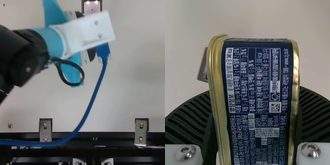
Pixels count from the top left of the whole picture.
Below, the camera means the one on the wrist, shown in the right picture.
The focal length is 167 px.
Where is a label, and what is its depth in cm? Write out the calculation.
Pixel: (254, 89)
Edges: (225, 104), (290, 104)
Size in pixels = 290 − 225 = 65 px
Real size ≈ 3.6 cm
Depth = focal length × real size / size in pixels = 167 × 3.6 / 65 = 9.2 cm
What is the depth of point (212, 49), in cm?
8.7
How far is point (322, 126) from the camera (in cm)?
8.7
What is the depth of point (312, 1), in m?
0.28
